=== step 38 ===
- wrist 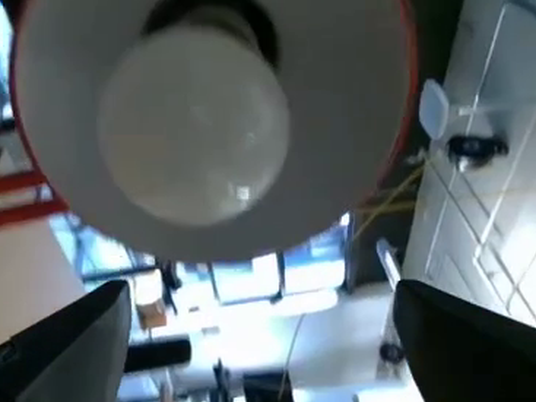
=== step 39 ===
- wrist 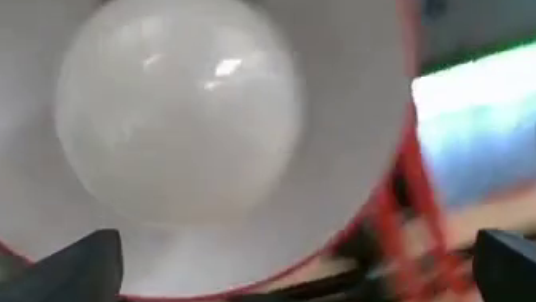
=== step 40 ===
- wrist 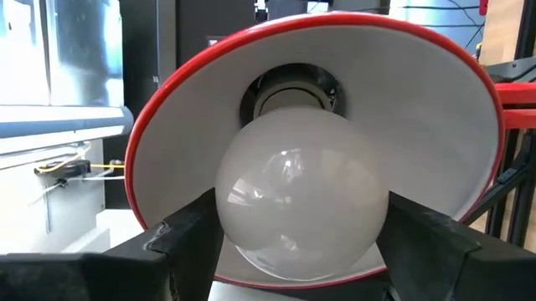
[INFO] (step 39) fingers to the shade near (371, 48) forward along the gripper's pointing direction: 7 centimeters
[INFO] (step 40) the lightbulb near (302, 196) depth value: 8 centimeters
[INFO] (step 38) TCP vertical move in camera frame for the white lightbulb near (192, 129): up
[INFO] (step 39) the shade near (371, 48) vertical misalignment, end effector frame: 3 centimeters up
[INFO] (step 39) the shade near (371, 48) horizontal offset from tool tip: 3 centimeters to the right
